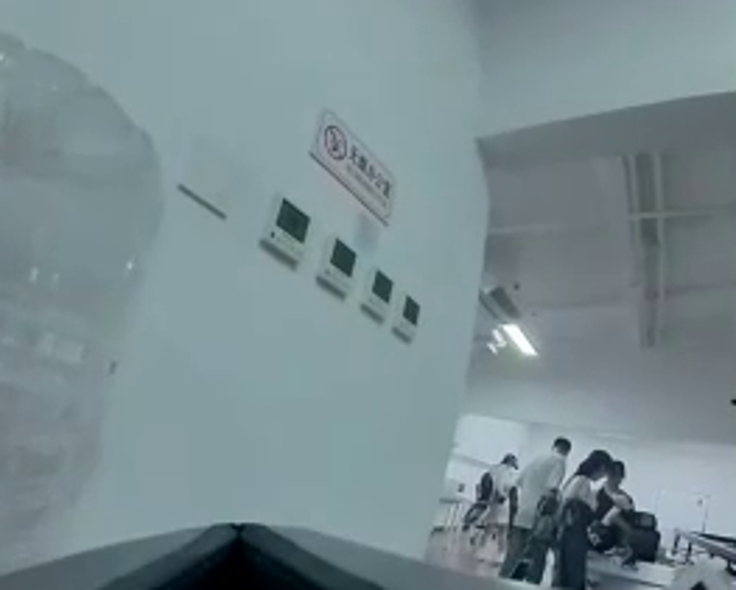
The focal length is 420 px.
distance camera to point 359,510: 2.6 ft
distance from point 538,264 to point 359,510: 13.6 ft
more distant of point 611,432 / point 561,116: point 611,432
measured depth of point 538,264: 14.7 ft
point 524,199 vs point 533,269 nearer: point 524,199
dist point 524,199 to point 561,116: 8.4 ft
Euclidean point 174,202–point 611,432: 17.6 ft
sensor-to-point 174,202 distance: 1.6 ft
